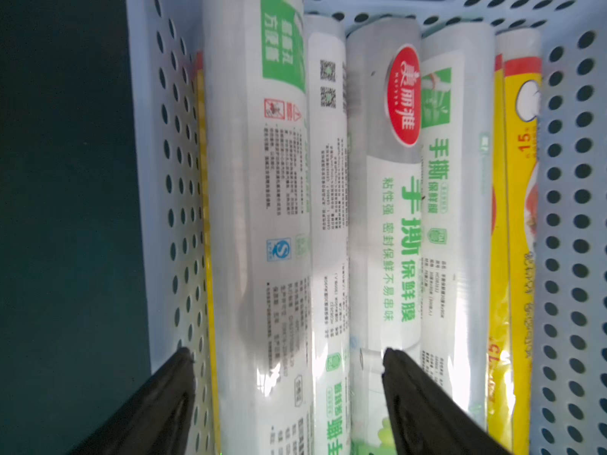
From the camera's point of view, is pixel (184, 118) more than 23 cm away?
No
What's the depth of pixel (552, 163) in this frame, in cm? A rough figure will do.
Roughly 18 cm
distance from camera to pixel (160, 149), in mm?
Roughly 105 mm
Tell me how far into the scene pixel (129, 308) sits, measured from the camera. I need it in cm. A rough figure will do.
Roughly 18 cm
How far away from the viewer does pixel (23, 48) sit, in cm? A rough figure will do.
Roughly 15 cm
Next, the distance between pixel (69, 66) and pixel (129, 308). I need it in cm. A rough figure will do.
Roughly 16 cm
